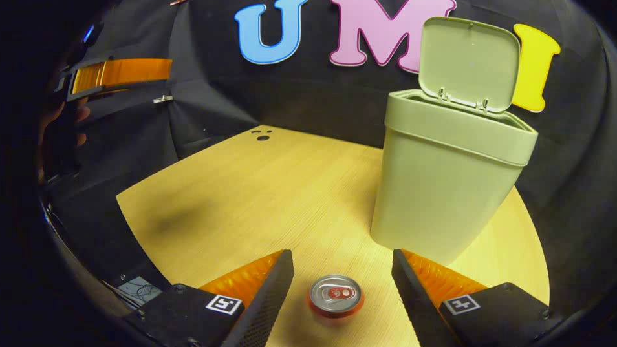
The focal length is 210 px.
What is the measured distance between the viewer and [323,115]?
2.384 ft

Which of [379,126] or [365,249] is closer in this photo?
[365,249]

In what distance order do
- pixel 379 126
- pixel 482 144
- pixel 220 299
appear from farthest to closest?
pixel 379 126
pixel 482 144
pixel 220 299

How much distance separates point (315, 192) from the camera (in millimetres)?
507

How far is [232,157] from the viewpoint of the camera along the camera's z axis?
68.6 cm

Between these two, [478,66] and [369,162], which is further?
[369,162]

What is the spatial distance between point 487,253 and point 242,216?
0.530 metres

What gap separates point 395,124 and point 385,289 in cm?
28.4

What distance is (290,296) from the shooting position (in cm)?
26.5

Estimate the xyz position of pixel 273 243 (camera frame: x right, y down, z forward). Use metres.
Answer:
(-0.069, 0.149, 0.369)

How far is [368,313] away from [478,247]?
0.275 m

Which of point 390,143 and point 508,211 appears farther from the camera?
point 508,211

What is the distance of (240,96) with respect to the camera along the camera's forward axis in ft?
2.733

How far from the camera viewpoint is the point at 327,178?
562mm

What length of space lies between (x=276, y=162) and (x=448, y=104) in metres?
0.512

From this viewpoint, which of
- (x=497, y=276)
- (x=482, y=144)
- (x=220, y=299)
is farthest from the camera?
(x=497, y=276)

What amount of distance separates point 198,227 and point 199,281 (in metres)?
0.149

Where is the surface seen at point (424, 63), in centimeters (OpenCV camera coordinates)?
(22.3, -25.3, 31.0)

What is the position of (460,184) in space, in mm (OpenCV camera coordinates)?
(187, 18, 207)

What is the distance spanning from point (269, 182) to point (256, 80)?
1.624ft

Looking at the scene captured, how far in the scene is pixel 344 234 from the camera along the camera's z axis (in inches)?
14.94

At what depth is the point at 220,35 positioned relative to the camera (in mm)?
600

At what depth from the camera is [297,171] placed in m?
0.597
